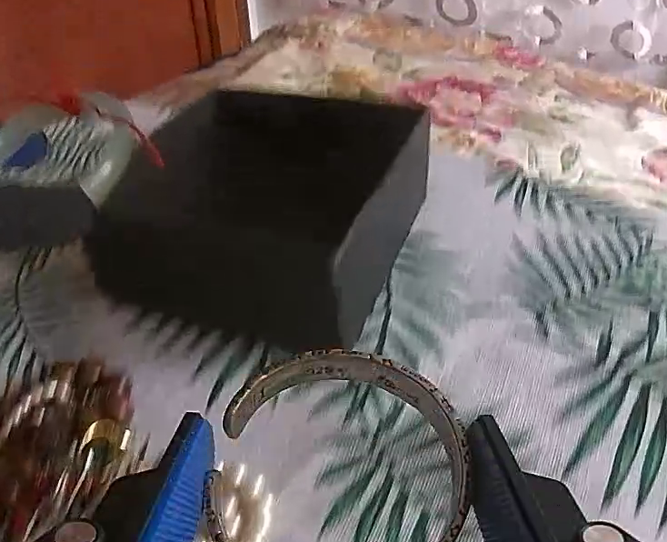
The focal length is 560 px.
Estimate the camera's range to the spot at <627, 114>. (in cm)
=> 104.1 cm.
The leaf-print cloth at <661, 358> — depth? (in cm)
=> 20.7 cm.
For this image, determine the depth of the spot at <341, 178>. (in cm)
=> 22.7 cm.
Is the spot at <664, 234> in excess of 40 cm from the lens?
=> No.
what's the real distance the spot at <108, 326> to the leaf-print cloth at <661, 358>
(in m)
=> 0.248 m.
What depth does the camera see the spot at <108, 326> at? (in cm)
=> 24.6 cm.
